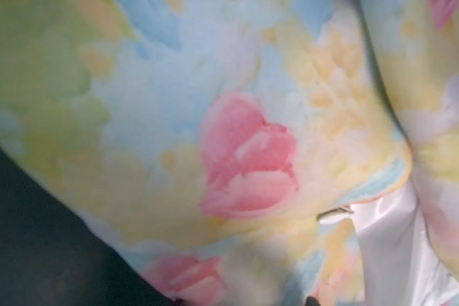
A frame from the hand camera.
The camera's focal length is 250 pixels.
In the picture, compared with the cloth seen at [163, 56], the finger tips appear lower.
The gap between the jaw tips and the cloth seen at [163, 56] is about 0.083 m.
